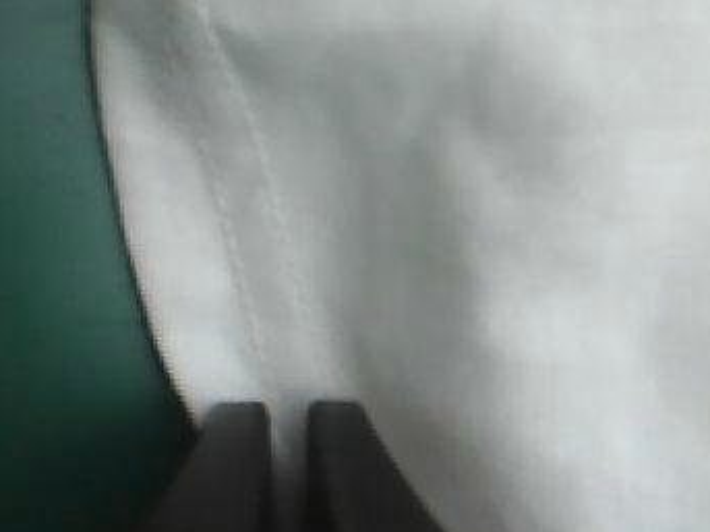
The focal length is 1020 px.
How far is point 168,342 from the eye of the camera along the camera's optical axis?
0.358 ft

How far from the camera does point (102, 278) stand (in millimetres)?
107

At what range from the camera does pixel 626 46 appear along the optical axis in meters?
0.118

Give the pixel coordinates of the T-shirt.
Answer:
[564,174]

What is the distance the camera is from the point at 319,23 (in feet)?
0.351

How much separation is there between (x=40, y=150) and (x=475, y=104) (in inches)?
1.84

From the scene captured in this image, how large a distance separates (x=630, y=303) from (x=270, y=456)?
0.146 ft

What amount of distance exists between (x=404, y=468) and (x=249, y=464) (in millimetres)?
22

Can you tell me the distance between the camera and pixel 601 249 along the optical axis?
117 millimetres

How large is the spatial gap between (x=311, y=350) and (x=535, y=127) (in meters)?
0.035

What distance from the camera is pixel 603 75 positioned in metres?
0.116

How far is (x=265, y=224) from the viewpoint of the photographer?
0.111 meters

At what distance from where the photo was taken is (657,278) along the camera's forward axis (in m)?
0.120

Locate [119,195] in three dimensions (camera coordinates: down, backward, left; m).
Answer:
(-0.007, -0.106, 0.025)

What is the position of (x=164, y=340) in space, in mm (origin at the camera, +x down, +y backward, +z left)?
(8, -109, 20)
